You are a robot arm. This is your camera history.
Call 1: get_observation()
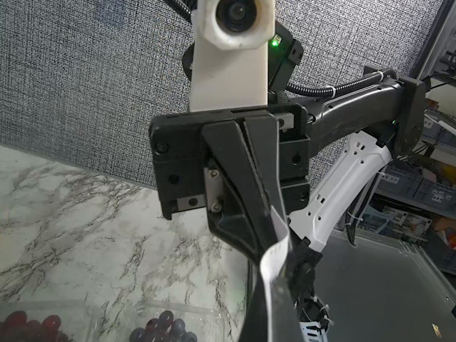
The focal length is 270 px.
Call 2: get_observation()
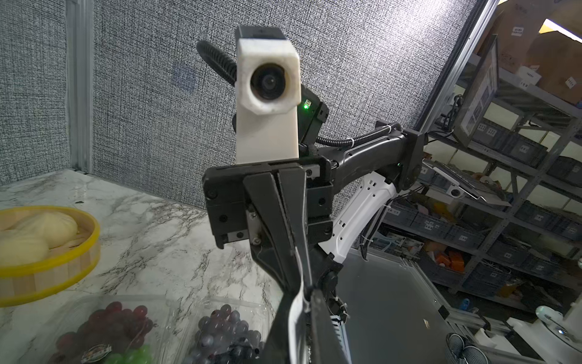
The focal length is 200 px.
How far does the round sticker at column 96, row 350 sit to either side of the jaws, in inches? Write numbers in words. Left by nine inches
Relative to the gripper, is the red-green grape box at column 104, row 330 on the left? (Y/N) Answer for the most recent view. Y
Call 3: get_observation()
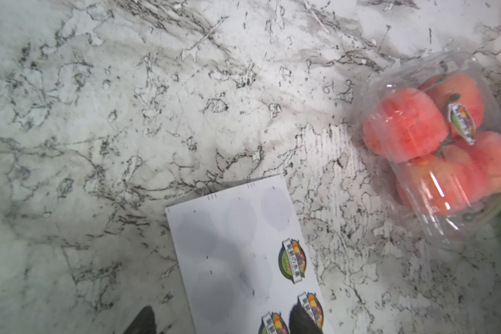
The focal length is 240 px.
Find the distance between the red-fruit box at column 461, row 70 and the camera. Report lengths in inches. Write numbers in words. Six inches
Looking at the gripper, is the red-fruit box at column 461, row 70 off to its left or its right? Right
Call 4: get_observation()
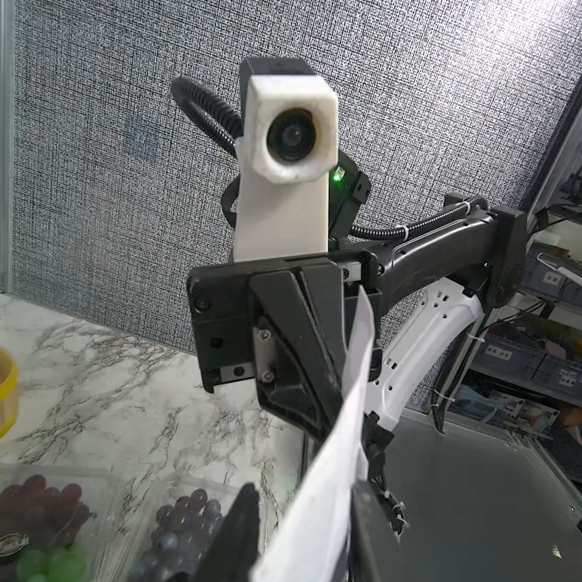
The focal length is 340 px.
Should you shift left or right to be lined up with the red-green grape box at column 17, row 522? Left
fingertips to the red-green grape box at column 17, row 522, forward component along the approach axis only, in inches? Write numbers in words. Five inches
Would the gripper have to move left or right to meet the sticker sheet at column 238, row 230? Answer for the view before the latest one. Right
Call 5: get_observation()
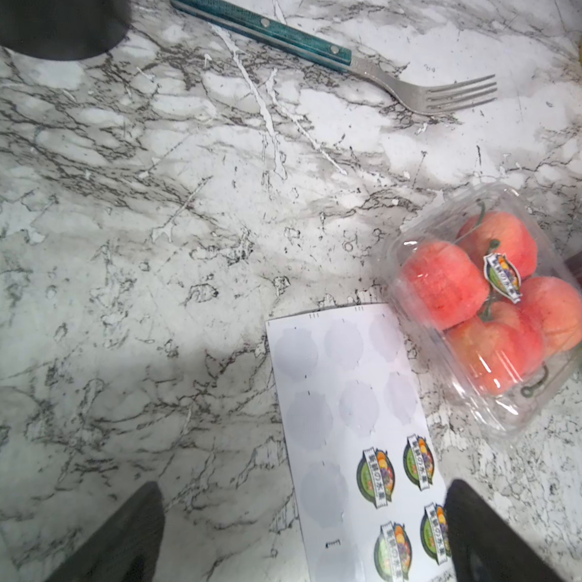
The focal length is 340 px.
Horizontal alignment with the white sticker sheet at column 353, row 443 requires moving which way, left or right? Right
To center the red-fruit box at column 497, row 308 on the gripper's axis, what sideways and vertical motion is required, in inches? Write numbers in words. Right by four inches, then up by one inch
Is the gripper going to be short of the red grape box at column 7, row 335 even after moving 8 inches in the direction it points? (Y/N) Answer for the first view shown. N
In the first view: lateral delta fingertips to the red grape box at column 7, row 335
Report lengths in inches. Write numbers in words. Left by ten inches
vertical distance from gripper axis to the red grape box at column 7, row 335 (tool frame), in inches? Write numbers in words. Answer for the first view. Down by eight inches
